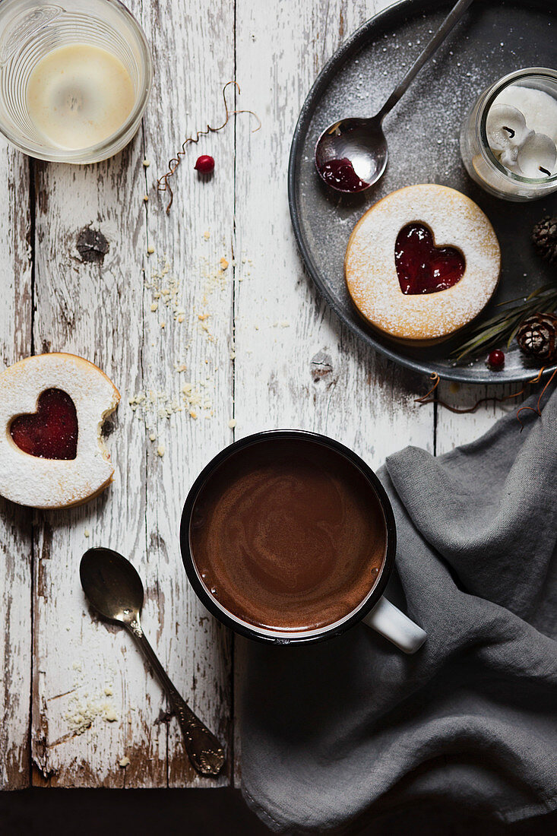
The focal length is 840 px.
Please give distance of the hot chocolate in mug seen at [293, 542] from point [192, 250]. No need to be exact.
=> 6 inches or so.
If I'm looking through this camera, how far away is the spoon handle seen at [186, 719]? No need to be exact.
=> Looks like 16 inches.
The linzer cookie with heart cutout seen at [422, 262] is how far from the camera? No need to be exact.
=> 16 inches, roughly.
